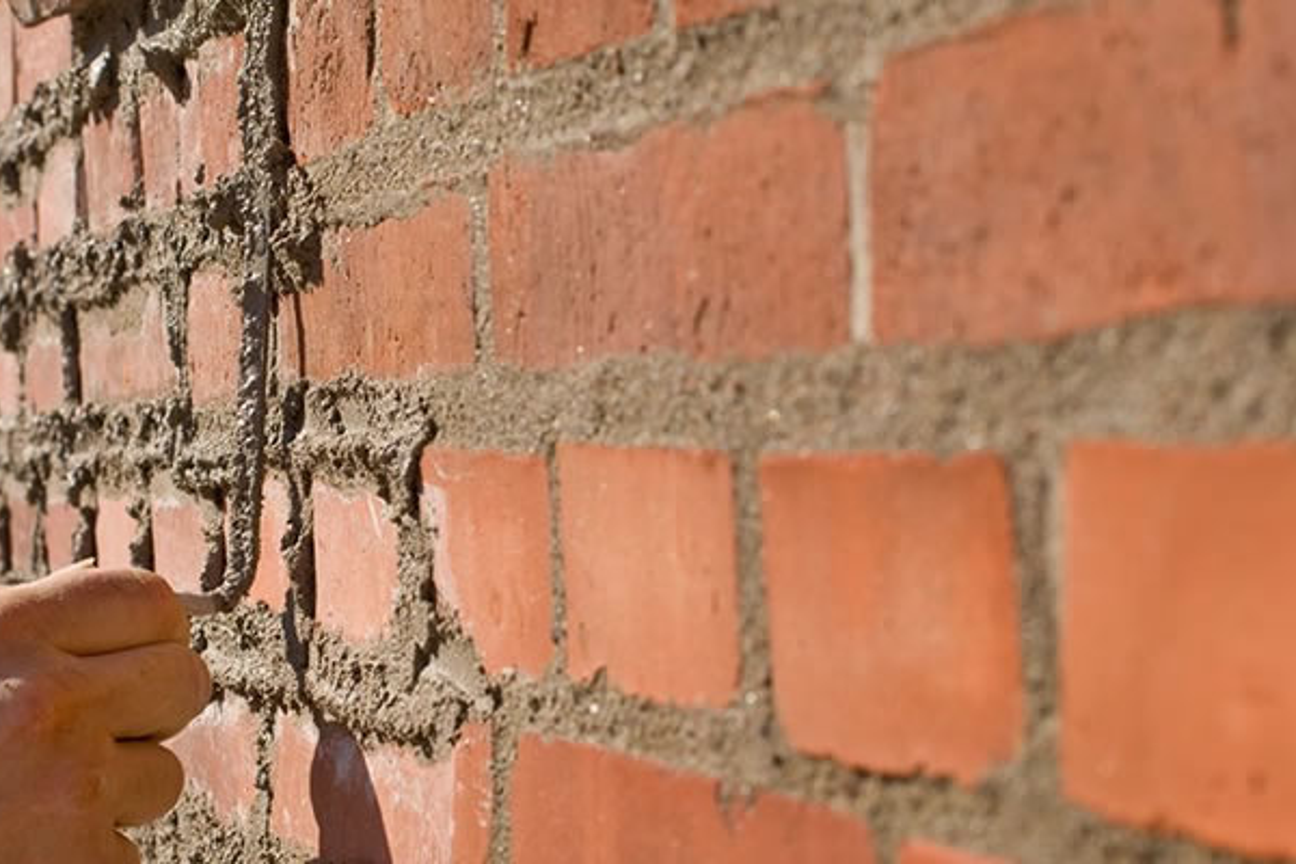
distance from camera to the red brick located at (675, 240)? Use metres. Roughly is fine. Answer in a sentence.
Along the camera's viewing axis, the red brick located at (675, 240) is 0.76m out.
